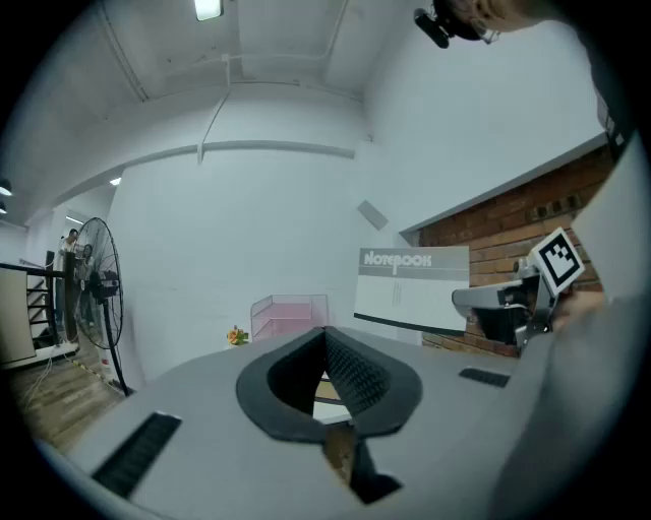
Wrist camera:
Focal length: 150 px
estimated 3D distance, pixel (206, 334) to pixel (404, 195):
143.6 centimeters
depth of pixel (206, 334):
70.9 centimeters
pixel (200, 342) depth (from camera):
68.9 centimeters
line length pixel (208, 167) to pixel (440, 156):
145.7 centimeters
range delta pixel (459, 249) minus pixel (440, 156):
-37.0 centimeters
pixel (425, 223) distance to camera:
74.8 centimeters
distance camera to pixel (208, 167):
85.5 centimeters
